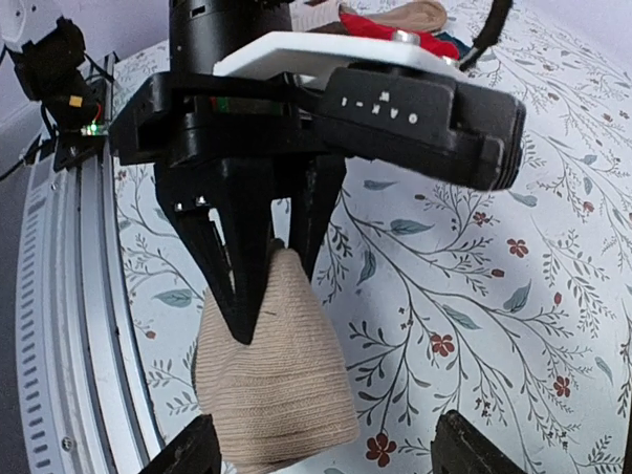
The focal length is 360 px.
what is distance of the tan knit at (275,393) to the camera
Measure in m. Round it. about 0.12 meters
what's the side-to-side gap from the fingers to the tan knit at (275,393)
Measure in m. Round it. 0.02 meters to the left
